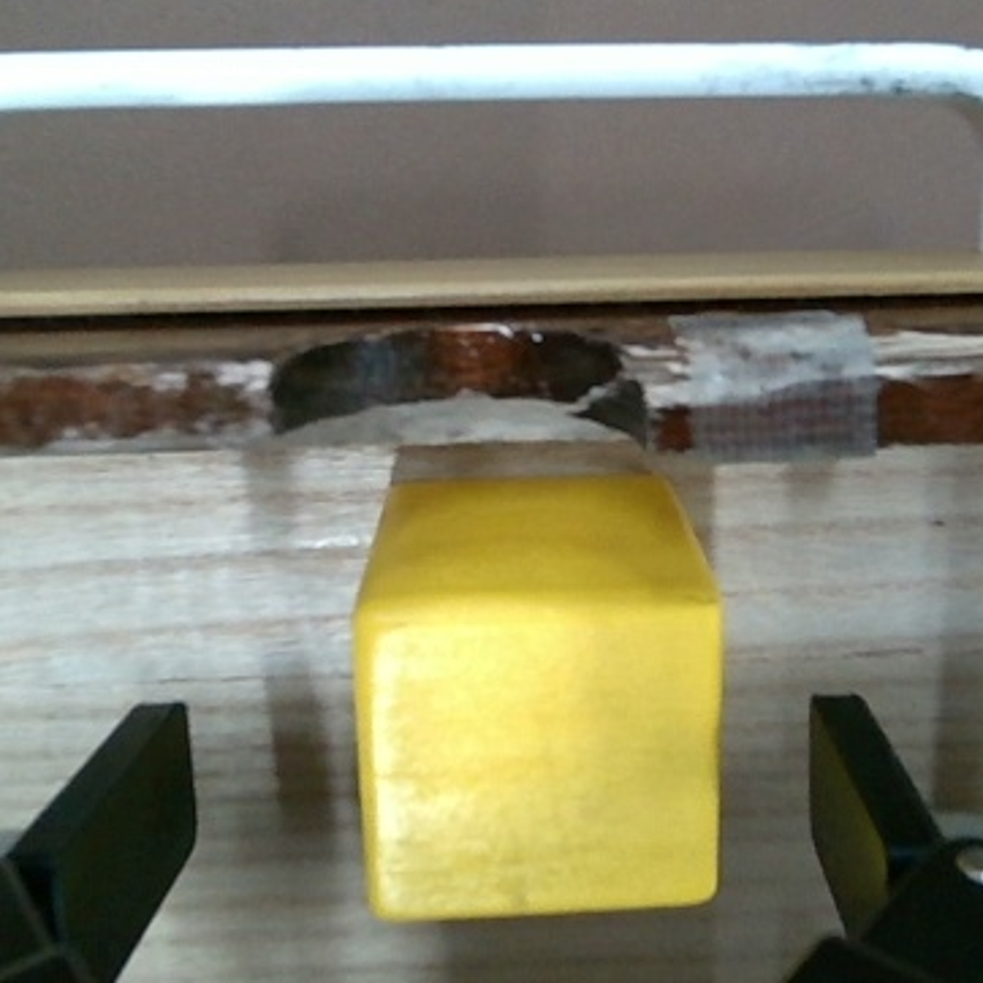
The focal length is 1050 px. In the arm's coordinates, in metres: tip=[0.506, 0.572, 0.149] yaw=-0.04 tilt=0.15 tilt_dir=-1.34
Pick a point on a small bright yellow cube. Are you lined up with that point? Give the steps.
Small bright yellow cube: at (539, 688)
Where the gripper would land: (502, 718)
Gap right in the picture ≈ 0.006 m
Gap up in the picture ≈ 0.020 m
Picture right, in the arm's axes = (cos(yaw), sin(yaw)) = (cos(-0.04), sin(-0.04)) = (0.999, -0.040)
Picture up, in the arm's axes = (-sin(yaw), cos(yaw)) = (0.040, 0.999)
Move = gap right × picture right + gap up × picture up = 0.006 × (0.999, -0.040) + 0.020 × (0.040, 0.999) = (0.007, 0.020) m
Goal = tip + move = (0.506, 0.572) + (0.007, 0.020) = (0.513, 0.592) m
Length of the move = √(0.007² + 0.020²) = 0.021 m
Lined up (within 0.02 m)? 0.021 ≥ 0.02, so no
